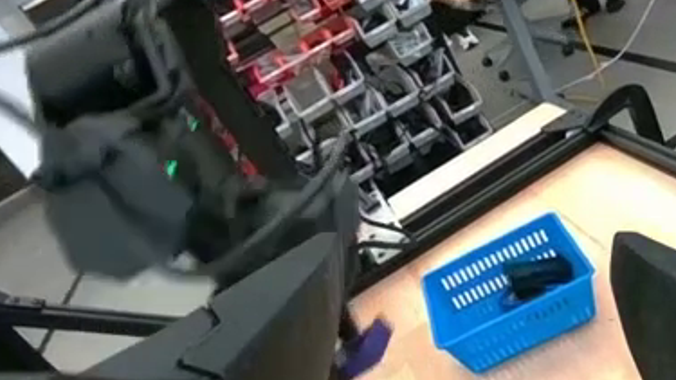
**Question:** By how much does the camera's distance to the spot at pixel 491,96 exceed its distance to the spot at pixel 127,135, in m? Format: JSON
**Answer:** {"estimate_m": 2.776}

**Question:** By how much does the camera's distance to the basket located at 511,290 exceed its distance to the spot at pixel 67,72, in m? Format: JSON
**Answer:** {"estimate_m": 0.239}

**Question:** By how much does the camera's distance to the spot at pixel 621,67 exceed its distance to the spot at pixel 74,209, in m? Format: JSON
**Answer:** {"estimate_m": 2.428}

